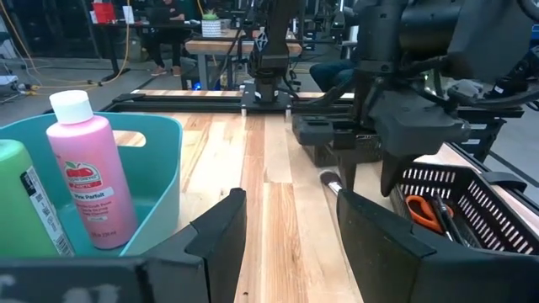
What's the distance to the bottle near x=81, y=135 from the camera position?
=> approximately 23.3 cm
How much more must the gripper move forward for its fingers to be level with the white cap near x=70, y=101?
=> approximately 13.7 cm
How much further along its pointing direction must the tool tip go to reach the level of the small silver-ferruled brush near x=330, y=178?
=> approximately 27.8 cm
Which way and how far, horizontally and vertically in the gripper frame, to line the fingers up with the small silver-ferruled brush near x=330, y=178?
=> right by 7.8 cm and down by 11.9 cm
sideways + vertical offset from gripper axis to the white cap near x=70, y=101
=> left by 18.4 cm and up by 1.9 cm
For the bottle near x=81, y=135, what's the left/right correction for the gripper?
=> left by 17.5 cm
